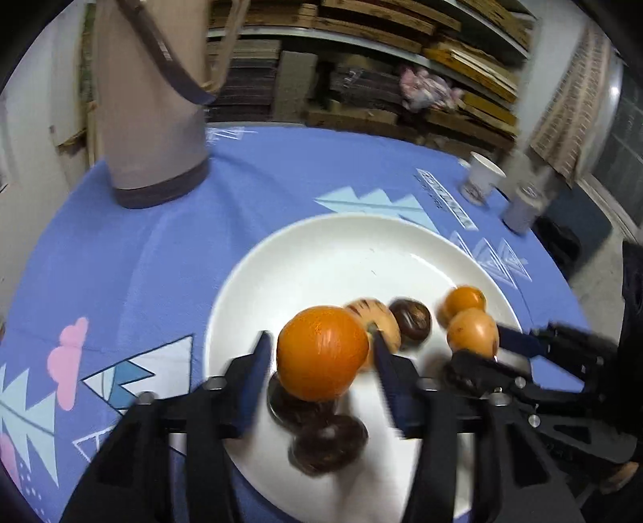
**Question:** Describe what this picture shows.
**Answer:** Dark gripper fingers reach over a white plate holding an orange fruit and several smaller brown and orange round items, on a table with a patterned blue cloth.

**Question:** What's the depth of the spot at (x=288, y=306) in this frame?
**Answer:** Around 18cm

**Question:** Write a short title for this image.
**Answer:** Gripper Reaching Over a Plate

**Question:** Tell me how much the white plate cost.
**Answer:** Can't tell from the photo.

**Question:** Give me the depth of the spot at (x=117, y=273).
**Answer:** Around 18cm

**Question:** How far away from the viewer does the spot at (x=492, y=172) sit?
**Answer:** Around 34cm

**Question:** Can you tell how far the orange at pixel (x=322, y=352) is from the camera?
**Answer:** Around 10cm

